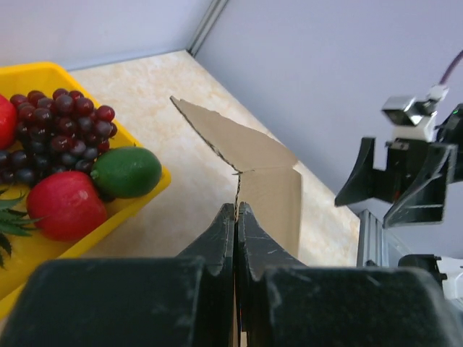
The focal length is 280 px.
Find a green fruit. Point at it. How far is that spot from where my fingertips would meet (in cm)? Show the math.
Where the fingertips would meet: pixel (237, 210), depth ≈ 14.9 cm
Green fruit: pixel (126, 173), depth ≈ 31.3 cm
Forward = object depth − fingertip depth = 31.3 − 14.9 = 16.4 cm
Right of the fingertips ≈ -12.2 cm
Down from the fingertips ≈ -2.0 cm
Straight-line distance = √(forward² + right² + down²) = √(16.4² + (-12.2)² + (-2.0)²) = 20.5 cm
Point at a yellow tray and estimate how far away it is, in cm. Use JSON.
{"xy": [45, 77], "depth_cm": 39.6}
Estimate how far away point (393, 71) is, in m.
0.679
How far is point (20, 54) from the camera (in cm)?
40.6
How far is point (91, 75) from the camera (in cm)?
52.3
